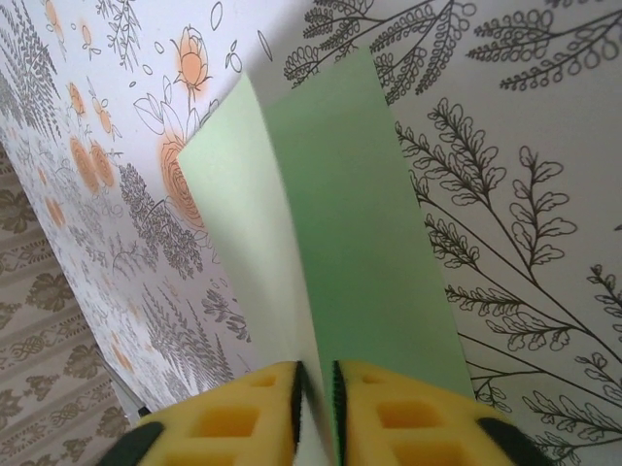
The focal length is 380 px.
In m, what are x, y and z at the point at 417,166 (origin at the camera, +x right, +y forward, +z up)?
(0.022, 0.082, 0.014)

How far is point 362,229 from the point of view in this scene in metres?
0.090

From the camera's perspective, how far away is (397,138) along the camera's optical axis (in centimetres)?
8.2

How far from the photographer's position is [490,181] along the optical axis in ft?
0.236

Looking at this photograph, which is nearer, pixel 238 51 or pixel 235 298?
pixel 238 51

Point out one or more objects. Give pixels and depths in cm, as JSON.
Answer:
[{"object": "paper", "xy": [360, 243], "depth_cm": 9.2}]

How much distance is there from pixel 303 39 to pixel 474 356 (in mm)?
86

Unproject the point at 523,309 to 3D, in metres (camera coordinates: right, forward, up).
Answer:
(0.043, 0.077, -0.016)

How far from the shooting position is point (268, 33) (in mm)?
97

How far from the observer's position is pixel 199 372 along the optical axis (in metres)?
0.261

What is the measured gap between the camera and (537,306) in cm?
7.5

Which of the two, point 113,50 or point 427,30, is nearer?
point 427,30

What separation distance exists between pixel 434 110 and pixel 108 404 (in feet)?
2.688

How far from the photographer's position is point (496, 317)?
0.271ft

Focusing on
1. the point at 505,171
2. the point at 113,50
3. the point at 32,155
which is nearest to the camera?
the point at 505,171

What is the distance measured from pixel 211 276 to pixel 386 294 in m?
0.112

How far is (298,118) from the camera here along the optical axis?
0.092 m

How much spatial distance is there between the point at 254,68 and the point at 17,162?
0.514 m
